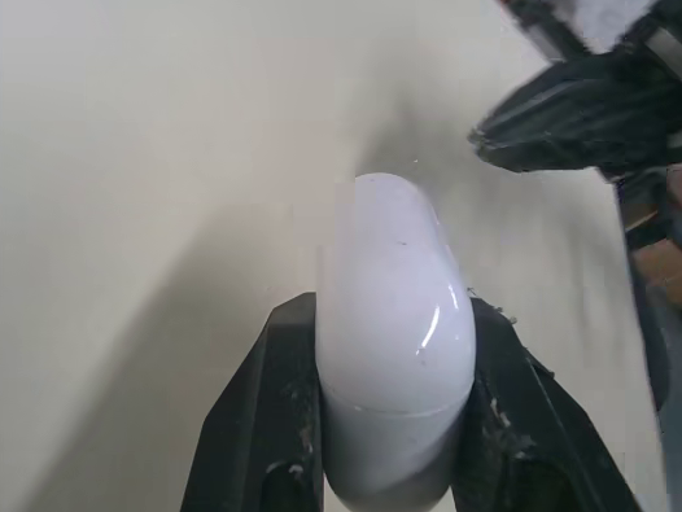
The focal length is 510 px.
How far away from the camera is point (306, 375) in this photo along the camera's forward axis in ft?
0.210

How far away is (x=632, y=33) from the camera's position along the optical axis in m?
0.171

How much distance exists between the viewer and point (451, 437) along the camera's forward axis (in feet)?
0.206

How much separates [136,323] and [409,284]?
82 millimetres

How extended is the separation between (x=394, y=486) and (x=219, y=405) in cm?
2.5

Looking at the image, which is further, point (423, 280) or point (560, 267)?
point (560, 267)

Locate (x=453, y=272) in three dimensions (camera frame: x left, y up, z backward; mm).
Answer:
(-15, -2, -70)

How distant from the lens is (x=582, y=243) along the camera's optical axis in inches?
13.59

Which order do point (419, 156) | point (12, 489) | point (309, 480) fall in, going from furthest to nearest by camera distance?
point (419, 156) > point (12, 489) > point (309, 480)

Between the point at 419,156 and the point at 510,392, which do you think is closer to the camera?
the point at 510,392

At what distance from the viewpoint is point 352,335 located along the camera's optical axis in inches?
2.41

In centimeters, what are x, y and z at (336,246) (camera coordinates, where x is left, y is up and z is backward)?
(0.1, 0.1, -7.2)

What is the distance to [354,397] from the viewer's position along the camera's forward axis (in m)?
0.060

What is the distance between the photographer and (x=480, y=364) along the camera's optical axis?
63 mm

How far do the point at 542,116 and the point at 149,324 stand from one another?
128mm

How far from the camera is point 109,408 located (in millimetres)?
108

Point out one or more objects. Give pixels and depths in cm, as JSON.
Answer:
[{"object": "closed earbud case", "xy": [394, 345], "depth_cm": 5.9}]

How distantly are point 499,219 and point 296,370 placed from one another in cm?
23.9
